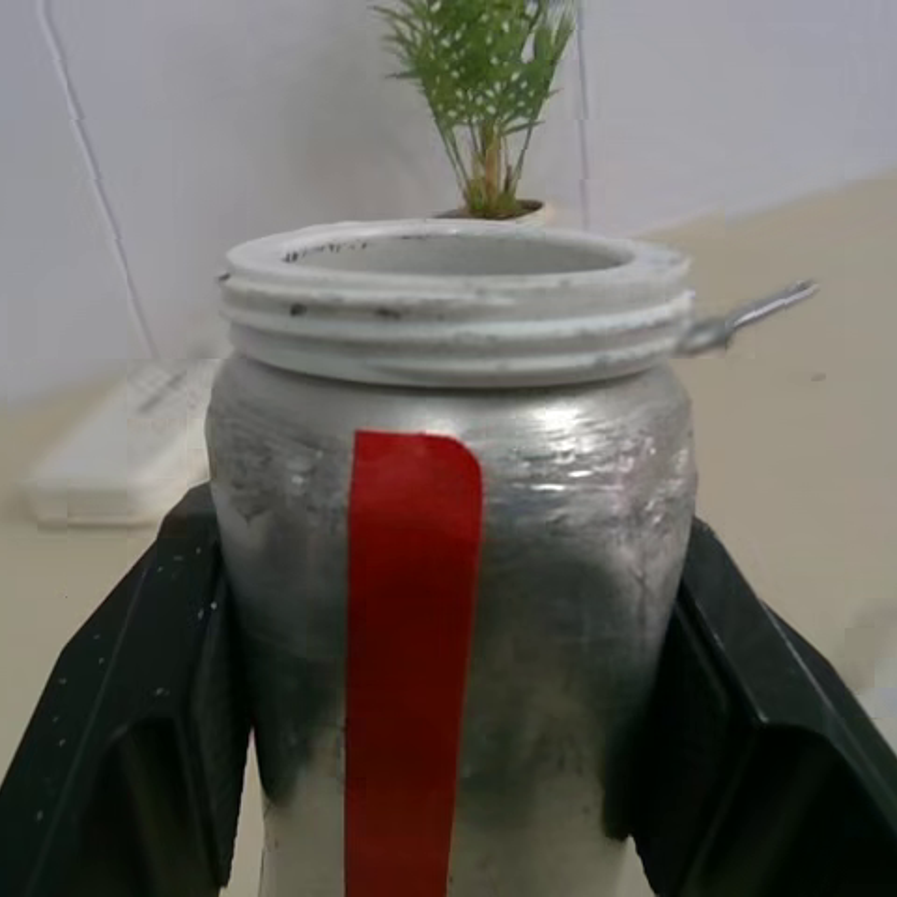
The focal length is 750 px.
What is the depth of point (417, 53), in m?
0.51
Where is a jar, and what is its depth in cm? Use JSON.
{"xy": [455, 619], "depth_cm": 5.9}
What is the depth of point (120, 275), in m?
0.63
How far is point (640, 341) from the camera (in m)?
0.06
